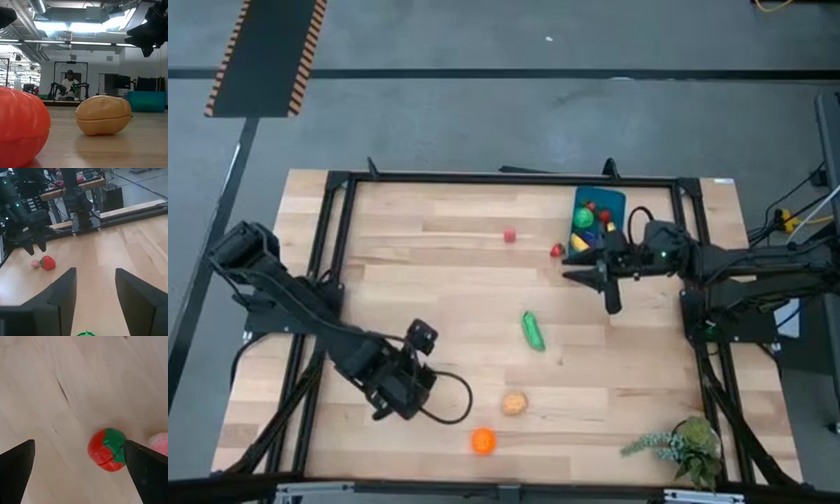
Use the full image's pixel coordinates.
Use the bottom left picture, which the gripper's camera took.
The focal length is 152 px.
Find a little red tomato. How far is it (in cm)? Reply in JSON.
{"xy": [106, 450], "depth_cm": 14.4}
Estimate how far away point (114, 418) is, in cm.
16.3
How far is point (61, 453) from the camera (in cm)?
19.4
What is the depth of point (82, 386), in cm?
16.9
